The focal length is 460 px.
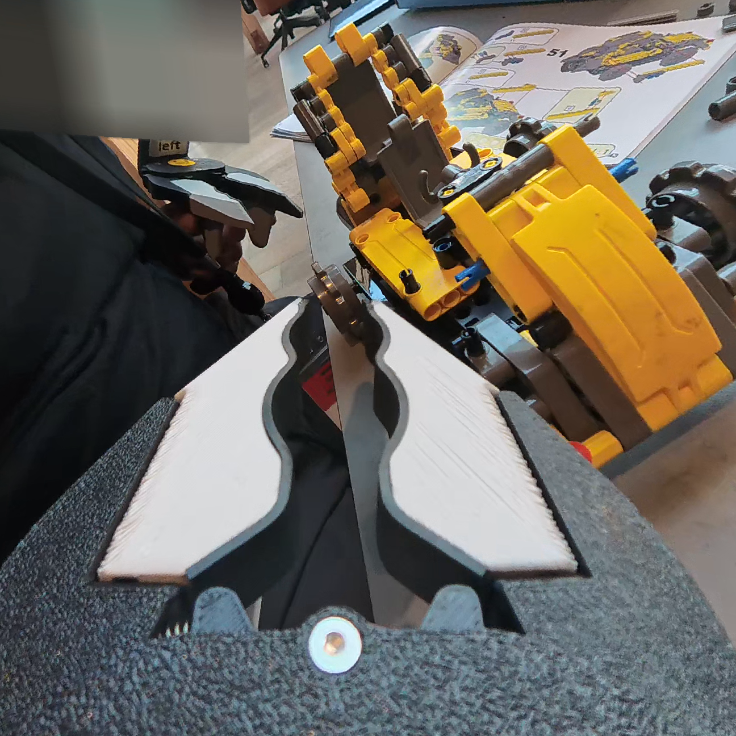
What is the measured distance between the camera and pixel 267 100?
3.374m

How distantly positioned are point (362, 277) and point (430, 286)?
0.050 metres

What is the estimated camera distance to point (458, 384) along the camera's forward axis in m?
0.101

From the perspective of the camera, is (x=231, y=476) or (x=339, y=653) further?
(x=231, y=476)

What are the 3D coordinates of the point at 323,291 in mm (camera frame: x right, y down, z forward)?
(-16, -27, 160)

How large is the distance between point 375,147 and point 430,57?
25.7 cm

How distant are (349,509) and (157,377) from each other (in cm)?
15.7

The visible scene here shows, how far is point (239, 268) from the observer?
3.790ft

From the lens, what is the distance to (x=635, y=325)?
115 millimetres

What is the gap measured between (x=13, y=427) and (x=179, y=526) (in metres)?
0.204

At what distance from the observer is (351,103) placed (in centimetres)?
16.3

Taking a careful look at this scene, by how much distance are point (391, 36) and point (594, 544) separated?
0.173 metres

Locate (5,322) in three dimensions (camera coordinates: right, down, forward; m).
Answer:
(-0.174, -0.022, 0.207)

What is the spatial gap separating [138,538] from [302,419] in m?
0.128

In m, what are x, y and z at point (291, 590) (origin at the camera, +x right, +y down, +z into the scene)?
(-0.028, 0.079, 0.164)

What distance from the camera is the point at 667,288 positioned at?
0.115 metres

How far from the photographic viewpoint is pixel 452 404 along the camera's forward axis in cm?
9.6

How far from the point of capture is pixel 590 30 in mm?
302

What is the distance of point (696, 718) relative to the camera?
5.3cm
